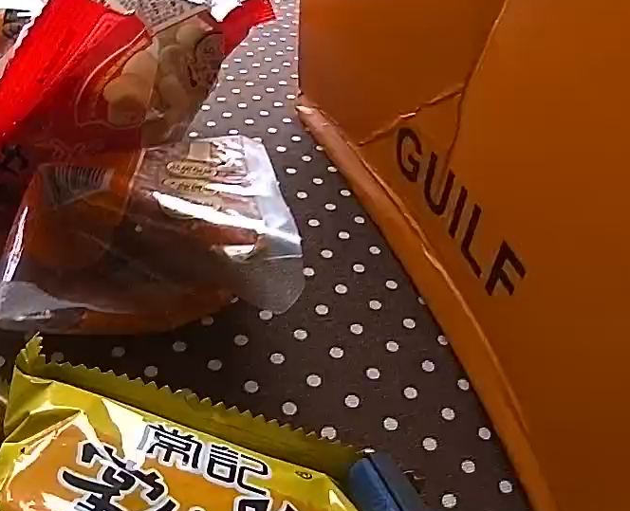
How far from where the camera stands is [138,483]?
9.2 cm

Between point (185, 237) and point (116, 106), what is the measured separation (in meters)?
0.065

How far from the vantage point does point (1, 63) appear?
21.7 centimetres

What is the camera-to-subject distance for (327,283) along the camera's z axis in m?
0.189

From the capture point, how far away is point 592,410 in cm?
11.6

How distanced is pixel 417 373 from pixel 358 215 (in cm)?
7.1

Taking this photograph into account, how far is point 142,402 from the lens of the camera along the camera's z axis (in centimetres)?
11.3

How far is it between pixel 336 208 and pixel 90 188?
9.8 cm

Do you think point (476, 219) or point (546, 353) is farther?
point (476, 219)

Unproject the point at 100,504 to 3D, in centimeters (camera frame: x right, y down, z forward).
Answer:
(-3.4, 4.1, 8.6)

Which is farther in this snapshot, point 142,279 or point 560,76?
point 142,279

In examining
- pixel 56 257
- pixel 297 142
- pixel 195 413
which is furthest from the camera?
pixel 297 142

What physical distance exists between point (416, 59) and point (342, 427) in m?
0.107

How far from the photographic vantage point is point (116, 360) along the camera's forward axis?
15.2cm

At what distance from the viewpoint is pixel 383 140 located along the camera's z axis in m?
0.203

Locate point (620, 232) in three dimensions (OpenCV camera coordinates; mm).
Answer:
(61, -6, 106)

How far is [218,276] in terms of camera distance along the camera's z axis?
141mm

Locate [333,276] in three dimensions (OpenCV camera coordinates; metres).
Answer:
(0.006, 0.007, 0.192)

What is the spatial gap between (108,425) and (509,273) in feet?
0.334

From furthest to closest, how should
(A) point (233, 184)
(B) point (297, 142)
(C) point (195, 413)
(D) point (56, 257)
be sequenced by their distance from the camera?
(B) point (297, 142)
(A) point (233, 184)
(D) point (56, 257)
(C) point (195, 413)

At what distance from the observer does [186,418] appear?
0.372 ft

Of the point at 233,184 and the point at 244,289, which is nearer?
the point at 244,289

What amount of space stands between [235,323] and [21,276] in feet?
0.215
